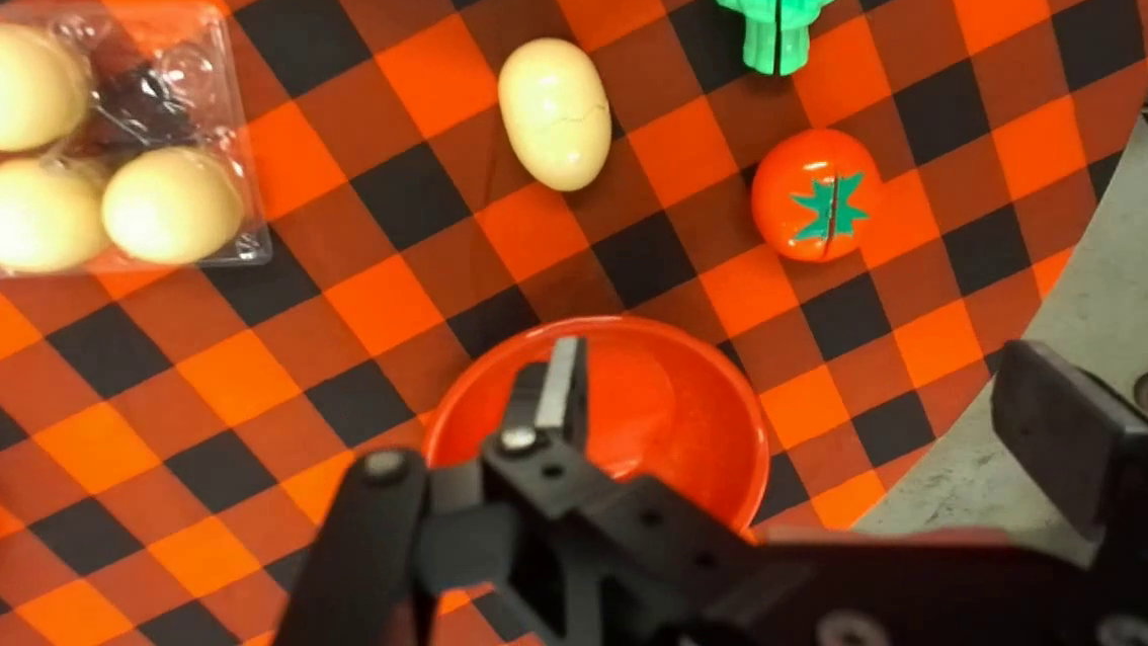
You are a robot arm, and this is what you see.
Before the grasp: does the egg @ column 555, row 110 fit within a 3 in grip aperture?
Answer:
Yes
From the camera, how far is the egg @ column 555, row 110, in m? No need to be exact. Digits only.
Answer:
0.29
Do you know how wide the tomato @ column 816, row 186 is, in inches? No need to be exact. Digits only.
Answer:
2
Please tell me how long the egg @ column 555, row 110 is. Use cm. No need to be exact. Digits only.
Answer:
6
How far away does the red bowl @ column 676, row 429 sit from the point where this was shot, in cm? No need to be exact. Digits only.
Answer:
40
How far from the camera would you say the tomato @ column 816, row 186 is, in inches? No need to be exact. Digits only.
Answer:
13
